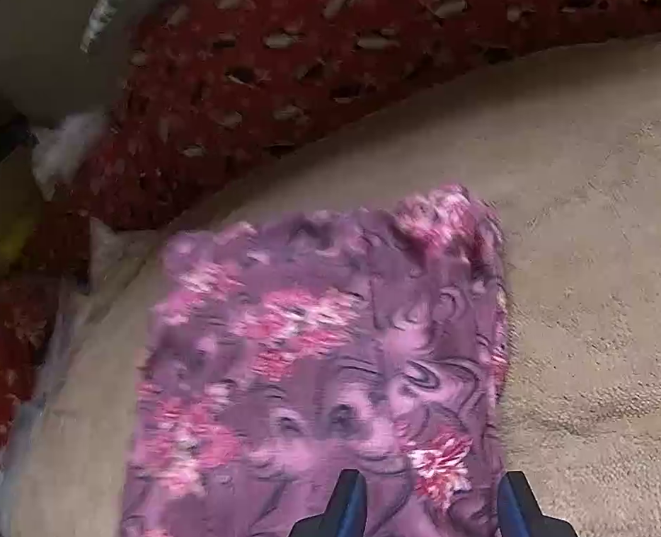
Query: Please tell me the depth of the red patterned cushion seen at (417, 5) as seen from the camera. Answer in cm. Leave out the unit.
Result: 39.5
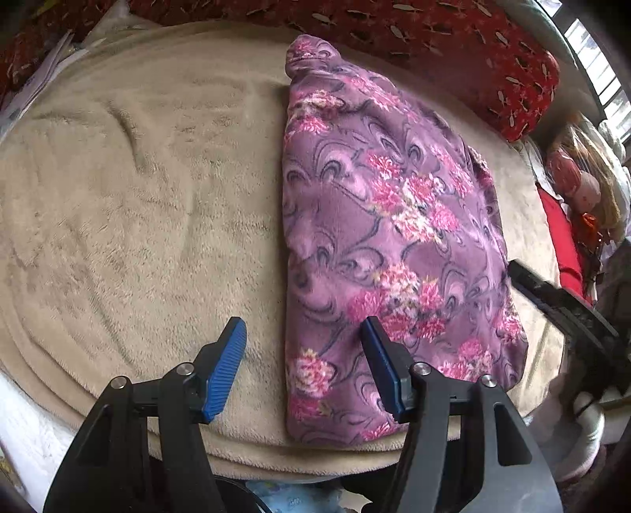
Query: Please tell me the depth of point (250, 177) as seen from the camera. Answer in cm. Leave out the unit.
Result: 16.2
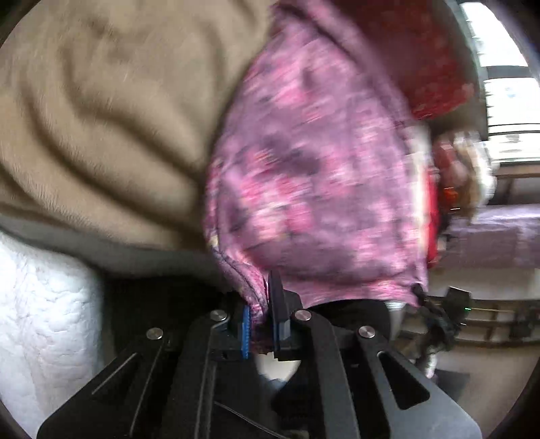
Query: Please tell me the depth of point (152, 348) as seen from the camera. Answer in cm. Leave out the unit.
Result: 5.2
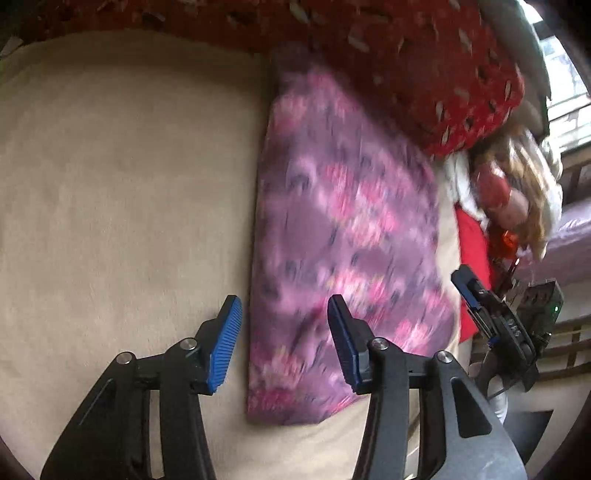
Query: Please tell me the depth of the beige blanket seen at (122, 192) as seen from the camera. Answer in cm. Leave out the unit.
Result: 12.5
